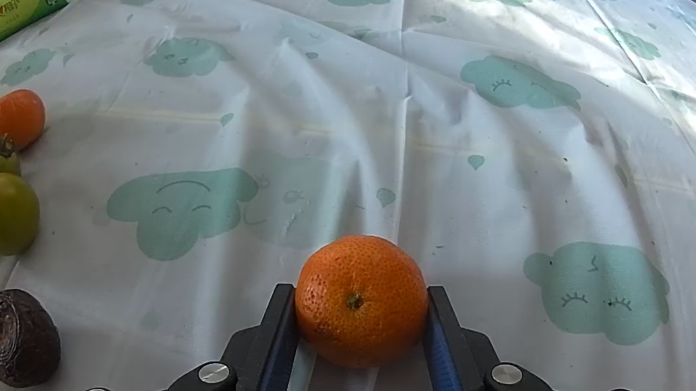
If the image were mirrored left-to-right, which side would the green tomato at x=9, y=216 be on relative to the orange at x=361, y=299, right or left?
right

Scanning the photo bottom row first and moving up, which gets encountered later, the green tomato at x=9, y=216 or the orange at x=361, y=299?
the green tomato

Which of the green tomato at x=9, y=216 or the orange at x=361, y=299 does not have the other one to its left, from the camera's view?
the green tomato

